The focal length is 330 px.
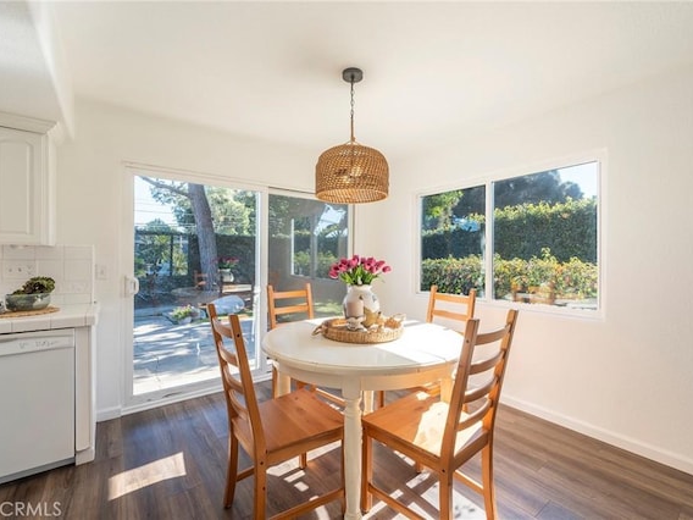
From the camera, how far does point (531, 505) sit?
1.65m

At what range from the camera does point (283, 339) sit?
1.84m

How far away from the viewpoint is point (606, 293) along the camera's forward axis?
226 centimetres

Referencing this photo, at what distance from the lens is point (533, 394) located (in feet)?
8.61

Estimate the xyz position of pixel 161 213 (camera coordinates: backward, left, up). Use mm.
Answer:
(-2812, 1569, 398)

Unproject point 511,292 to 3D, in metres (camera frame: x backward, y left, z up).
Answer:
(-2.84, -1.42, -0.28)

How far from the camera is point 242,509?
5.35ft

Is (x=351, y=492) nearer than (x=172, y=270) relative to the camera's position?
Yes

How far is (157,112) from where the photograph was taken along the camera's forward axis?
2646mm

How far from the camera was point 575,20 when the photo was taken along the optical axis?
63.1 inches

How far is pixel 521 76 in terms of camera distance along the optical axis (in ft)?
6.86

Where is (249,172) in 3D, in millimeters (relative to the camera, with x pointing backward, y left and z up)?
(-3206, 940, 845)

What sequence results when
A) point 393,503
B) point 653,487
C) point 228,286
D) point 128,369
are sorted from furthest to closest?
point 228,286, point 128,369, point 653,487, point 393,503

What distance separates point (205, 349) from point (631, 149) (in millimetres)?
3636

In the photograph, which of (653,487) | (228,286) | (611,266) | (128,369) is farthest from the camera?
(228,286)

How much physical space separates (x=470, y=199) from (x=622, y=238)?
1266 mm

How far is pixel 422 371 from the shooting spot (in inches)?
58.0

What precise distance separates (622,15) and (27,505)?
3.75m

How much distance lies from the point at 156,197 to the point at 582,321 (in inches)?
136

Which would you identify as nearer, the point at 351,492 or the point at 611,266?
the point at 351,492

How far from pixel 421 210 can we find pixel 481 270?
3.21 feet

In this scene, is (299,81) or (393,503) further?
(299,81)

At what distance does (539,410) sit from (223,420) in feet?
8.00
